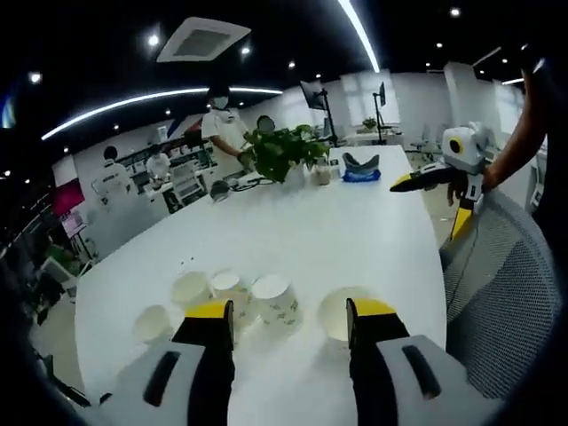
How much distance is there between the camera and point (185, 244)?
0.577m

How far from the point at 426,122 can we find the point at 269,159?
5.210 meters

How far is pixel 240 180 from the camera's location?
1.229 meters

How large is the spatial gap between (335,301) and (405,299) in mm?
151

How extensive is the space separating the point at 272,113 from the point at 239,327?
21.706ft

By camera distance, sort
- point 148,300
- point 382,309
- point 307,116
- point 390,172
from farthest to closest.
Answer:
point 307,116 → point 390,172 → point 148,300 → point 382,309

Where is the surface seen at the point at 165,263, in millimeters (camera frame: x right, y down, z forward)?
(-386, 159, 484)

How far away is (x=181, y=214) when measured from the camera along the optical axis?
3.039 feet

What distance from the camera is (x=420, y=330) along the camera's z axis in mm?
177

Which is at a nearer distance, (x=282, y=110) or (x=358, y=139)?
(x=358, y=139)

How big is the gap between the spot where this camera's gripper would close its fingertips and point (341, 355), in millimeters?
169

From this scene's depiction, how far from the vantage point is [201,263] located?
458 millimetres

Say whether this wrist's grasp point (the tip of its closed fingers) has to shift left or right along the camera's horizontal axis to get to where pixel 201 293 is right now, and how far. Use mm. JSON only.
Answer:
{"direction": "left", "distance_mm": 126}

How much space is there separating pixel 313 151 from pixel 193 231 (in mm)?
604

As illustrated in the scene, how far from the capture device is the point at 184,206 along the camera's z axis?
265.8 cm

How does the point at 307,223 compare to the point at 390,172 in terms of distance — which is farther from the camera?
the point at 390,172

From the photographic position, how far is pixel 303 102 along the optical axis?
17.040 ft

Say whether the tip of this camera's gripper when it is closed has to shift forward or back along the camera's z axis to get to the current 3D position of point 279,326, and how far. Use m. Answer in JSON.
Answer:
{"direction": "forward", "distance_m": 0.104}

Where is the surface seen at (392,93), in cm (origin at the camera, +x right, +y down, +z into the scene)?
(290.2, -330.6, 384.3)

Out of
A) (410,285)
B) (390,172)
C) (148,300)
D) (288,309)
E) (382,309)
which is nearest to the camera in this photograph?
(382,309)

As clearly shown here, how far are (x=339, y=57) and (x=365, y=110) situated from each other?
1.721m

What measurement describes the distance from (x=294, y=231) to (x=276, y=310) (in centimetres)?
31.3

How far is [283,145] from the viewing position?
74.8 cm

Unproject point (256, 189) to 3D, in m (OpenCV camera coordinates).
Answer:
(-0.172, -0.126, 1.013)

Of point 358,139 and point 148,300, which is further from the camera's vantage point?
point 358,139

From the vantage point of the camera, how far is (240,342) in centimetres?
23.4

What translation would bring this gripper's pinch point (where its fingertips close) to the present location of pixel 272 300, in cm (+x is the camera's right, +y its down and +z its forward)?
(-1.6, 5.7, 8.8)
